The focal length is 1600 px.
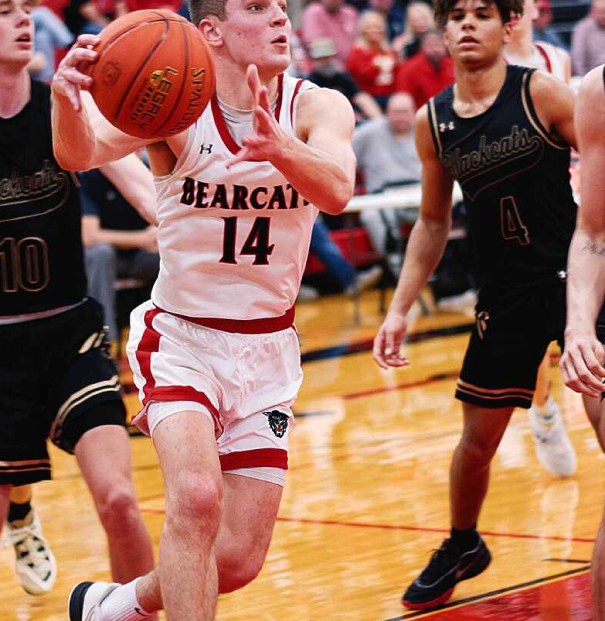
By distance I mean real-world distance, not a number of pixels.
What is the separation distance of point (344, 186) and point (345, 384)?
6.20 meters

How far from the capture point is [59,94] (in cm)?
404

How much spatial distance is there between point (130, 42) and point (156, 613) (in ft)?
5.09

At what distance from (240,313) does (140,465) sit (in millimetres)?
4110

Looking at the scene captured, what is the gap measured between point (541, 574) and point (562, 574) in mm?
75

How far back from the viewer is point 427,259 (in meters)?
5.53

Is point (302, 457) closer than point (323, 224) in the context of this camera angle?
Yes

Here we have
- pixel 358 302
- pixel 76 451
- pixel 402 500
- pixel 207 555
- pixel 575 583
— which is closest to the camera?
pixel 207 555

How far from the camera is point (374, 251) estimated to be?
13766mm

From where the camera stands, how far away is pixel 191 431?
404 cm

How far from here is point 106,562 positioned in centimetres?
642

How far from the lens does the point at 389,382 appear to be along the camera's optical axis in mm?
10233

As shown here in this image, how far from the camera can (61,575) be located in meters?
6.29

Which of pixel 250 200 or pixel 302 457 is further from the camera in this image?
pixel 302 457

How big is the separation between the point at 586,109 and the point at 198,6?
1102 mm

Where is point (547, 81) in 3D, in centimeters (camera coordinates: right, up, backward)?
(85, 79, -557)

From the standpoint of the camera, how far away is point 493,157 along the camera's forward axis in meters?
5.52

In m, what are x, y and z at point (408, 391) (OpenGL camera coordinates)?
(0.65, -0.50, -9.87)

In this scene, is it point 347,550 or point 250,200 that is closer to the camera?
point 250,200

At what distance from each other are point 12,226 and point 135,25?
44.2 inches

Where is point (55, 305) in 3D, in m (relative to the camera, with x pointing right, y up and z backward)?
(-0.76, 0.01, -4.96)

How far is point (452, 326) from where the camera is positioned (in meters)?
12.3

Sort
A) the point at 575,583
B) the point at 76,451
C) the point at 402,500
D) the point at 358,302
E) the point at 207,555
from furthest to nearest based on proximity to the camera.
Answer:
the point at 358,302 → the point at 402,500 → the point at 575,583 → the point at 76,451 → the point at 207,555
